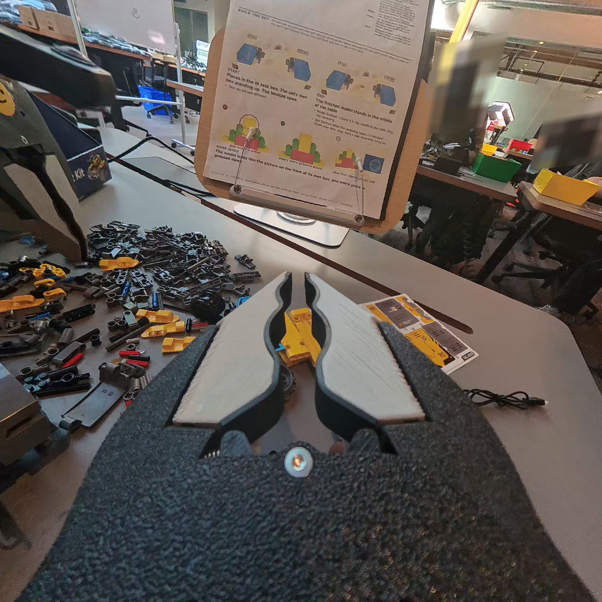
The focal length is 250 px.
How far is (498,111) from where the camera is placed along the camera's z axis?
9.843ft

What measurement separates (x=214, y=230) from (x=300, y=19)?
327 millimetres

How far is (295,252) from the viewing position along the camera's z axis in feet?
1.39

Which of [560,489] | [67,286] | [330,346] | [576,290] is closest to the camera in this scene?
[330,346]

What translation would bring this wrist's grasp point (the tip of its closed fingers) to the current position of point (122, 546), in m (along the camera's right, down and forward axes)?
(-0.028, 0.054, -0.112)

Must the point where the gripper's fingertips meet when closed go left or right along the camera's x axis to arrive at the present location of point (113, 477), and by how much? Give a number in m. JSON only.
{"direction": "left", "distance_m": 0.039}

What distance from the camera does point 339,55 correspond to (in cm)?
37.0

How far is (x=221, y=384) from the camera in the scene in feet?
0.24

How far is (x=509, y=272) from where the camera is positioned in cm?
216.3

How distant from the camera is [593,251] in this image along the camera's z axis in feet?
4.24

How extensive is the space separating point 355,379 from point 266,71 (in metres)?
0.46

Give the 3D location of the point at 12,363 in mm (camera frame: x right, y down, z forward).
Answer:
(-229, 49, 200)

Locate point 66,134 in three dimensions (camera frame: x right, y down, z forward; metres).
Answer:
(-0.348, -0.247, 0.375)

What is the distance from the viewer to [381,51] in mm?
374

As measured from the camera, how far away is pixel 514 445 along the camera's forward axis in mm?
234

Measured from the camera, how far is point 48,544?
13.4 cm

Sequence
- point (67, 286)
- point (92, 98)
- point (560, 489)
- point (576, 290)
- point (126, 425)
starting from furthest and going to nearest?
point (576, 290), point (67, 286), point (560, 489), point (92, 98), point (126, 425)

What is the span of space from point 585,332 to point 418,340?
2.30 metres

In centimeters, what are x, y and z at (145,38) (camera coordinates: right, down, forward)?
(-147.4, -249.0, 239.2)

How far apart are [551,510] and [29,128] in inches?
20.95

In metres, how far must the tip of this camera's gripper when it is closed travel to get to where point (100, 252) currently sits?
0.30

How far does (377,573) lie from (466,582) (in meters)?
0.01

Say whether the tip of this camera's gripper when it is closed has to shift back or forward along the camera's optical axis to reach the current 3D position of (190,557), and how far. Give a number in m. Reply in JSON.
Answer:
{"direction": "back", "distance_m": 0.113}

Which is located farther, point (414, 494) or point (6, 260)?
point (6, 260)

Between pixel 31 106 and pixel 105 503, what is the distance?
0.34m

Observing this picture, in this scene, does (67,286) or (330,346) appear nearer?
(330,346)
